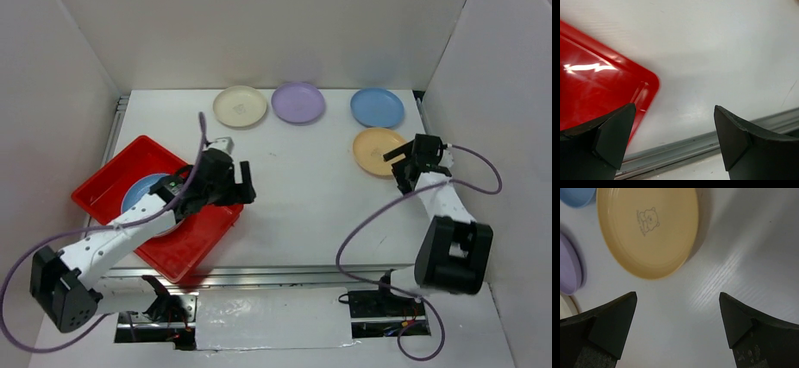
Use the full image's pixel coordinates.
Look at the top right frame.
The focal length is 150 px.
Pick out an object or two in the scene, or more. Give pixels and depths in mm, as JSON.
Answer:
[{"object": "metal rail", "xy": [683, 149], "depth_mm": 352}]

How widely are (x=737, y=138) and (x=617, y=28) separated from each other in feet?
0.881

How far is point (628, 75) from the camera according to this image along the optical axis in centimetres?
27.6

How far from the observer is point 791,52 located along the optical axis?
0.408m

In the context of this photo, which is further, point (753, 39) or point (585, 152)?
point (753, 39)

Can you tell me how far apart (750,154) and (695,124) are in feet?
0.912

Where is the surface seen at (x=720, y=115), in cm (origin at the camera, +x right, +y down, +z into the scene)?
(3.5, 2.1, 12.6)

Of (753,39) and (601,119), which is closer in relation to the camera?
(601,119)

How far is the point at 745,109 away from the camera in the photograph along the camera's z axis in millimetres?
387

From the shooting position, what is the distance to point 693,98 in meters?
0.334

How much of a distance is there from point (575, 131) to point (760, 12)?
1.422ft

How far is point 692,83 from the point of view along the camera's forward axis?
32.7 centimetres

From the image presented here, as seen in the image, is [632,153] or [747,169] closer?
[747,169]

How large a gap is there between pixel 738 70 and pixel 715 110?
0.252 m

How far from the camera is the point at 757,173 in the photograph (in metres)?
0.071

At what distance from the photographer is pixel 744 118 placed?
392mm

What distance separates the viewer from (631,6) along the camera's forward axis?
265 millimetres

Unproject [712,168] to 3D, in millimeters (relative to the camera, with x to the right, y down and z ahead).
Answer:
(87, 199, 378)
